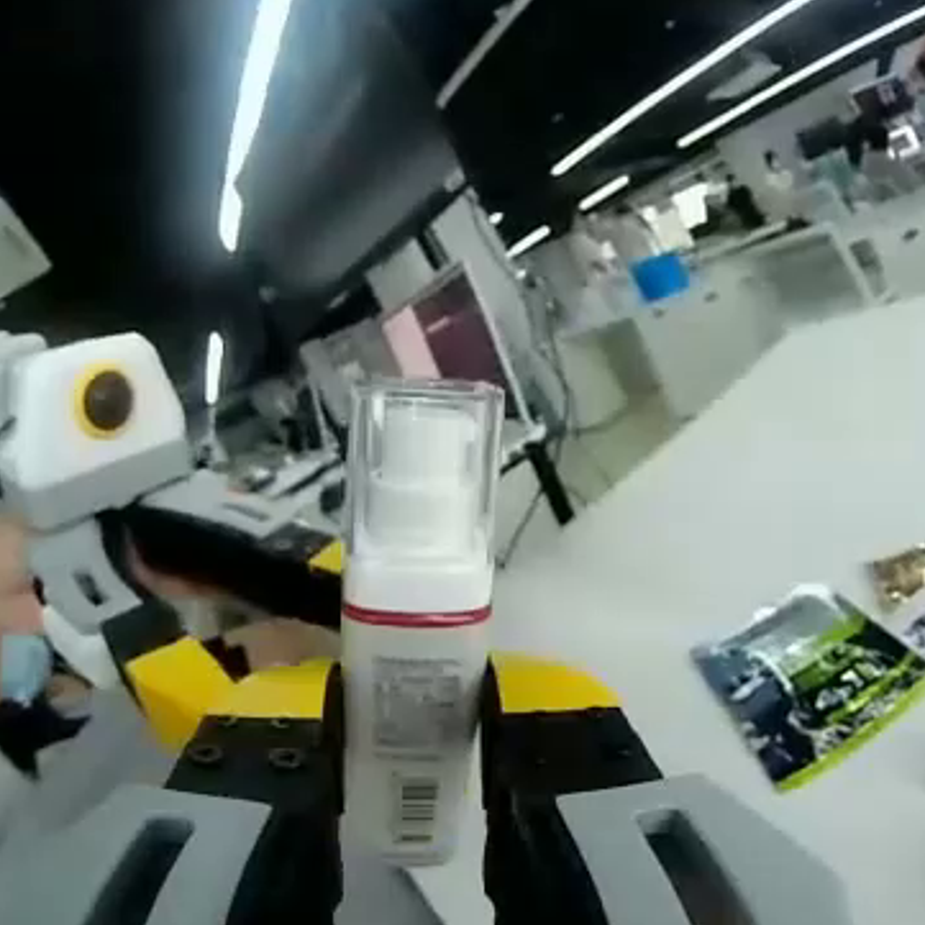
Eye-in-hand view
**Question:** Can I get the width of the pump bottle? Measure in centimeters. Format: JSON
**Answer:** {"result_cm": 2.7}

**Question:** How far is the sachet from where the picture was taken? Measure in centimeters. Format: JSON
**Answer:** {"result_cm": 23.8}

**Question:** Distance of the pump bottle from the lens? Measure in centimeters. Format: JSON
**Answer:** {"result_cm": 9.4}

